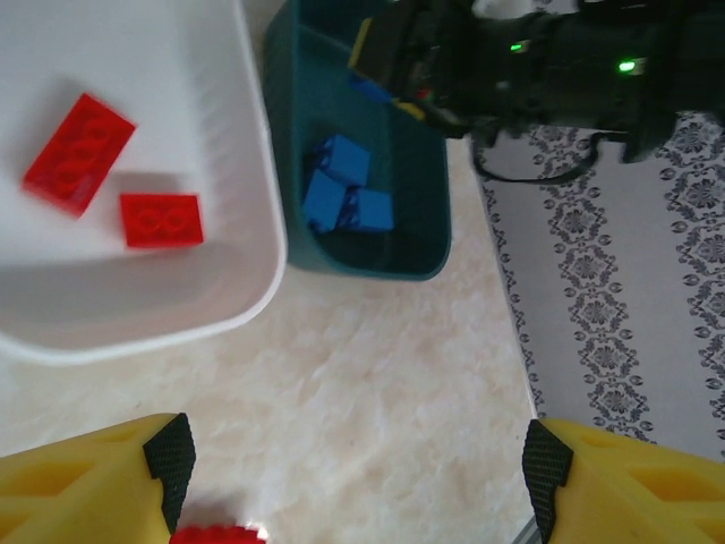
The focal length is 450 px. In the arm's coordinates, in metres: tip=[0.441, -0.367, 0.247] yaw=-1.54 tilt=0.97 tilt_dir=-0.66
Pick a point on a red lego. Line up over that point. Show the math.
Red lego: at (69, 170)
Going straight down, the gripper lands at: (93, 400)
Error right in the image ≈ -0.034 m
Error up in the image ≈ 0.122 m
Image right, in the arm's axes = (cos(yaw), sin(yaw)) = (cos(-1.54), sin(-1.54)) = (0.031, -1.000)
Image up, in the arm's axes = (-sin(yaw), cos(yaw)) = (1.000, 0.031)
Move = error right × image right + error up × image up = -0.034 × (0.031, -1.000) + 0.122 × (1.000, 0.031) = (0.121, 0.038) m
New position = tip + move = (0.441, -0.367) + (0.121, 0.038) = (0.562, -0.329) m
Distance to move = √(0.121² + 0.038²) = 0.127 m
Already lined up (within 0.02 m)? 0.127 ≥ 0.02, so no
